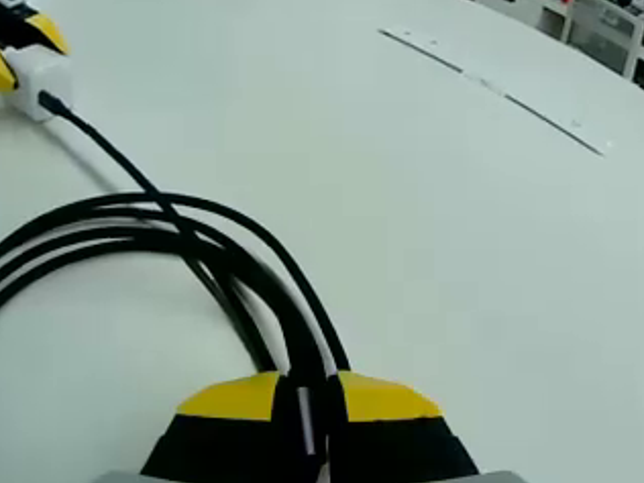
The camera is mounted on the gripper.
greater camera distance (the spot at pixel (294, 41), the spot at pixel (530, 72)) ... The spot at pixel (530, 72).
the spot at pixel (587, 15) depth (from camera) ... 1530 mm.
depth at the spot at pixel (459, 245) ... 218 mm.
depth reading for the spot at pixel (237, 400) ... 95 mm.
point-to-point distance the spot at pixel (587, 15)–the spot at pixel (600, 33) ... 110 mm.
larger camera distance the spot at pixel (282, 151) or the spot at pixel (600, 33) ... The spot at pixel (600, 33).
